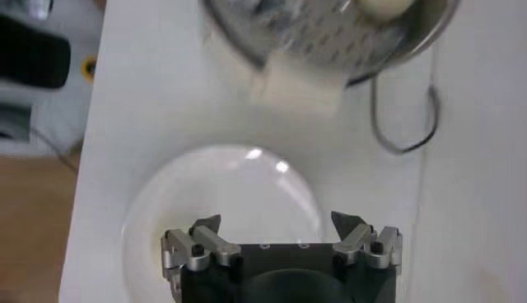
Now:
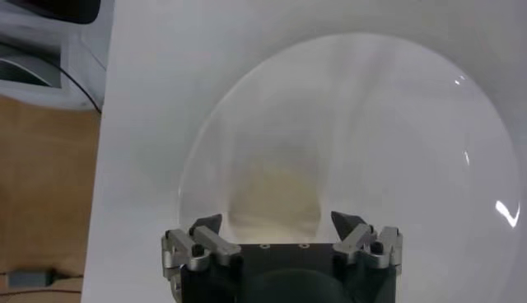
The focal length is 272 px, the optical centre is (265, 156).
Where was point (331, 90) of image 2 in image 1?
[211, 174]
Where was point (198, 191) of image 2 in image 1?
[133, 234]
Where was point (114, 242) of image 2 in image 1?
[80, 267]
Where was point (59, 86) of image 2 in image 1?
[27, 141]
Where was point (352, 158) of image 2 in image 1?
[226, 211]
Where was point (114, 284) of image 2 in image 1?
[79, 294]
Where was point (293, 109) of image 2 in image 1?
[190, 185]
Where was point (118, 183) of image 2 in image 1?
[85, 231]
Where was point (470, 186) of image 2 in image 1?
[298, 224]
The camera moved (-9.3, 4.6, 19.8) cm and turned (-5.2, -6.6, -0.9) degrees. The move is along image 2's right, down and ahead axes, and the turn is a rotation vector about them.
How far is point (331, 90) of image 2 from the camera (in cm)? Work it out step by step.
Match in image 1: (211, 174)
Lens distortion: small
Without the rotation = (211, 174) rotated by (5.2, 6.6, 0.9) degrees = (243, 149)
Parallax in x = 243 − 331 = -88 px
Pixels from centre = 243 − 265 = -22 px
Depth = (focal length × move right − pixels from centre × move ahead) ÷ parallax = (272 × (-9.3) − (-22) × 19.8) ÷ (-88) = (-2529.6 − (-435.6)) ÷ (-88) = -2094 ÷ (-88) = 23.8 cm
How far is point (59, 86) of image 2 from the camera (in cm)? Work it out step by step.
Match in image 1: (27, 141)
Lens distortion: small
Without the rotation = (27, 141) rotated by (5.2, 6.6, 0.9) degrees = (76, 115)
Parallax in y = 115 − 86 = 29 px
Pixels from centre = 115 − 156 = -41 px
Depth = (focal length × move down − pixels from centre × move ahead) ÷ parallax = (272 × 4.6 − (-41) × 19.8) ÷ 29 = (1251.2 − (-811.8)) ÷ 29 = 2063 ÷ 29 = 71.1 cm
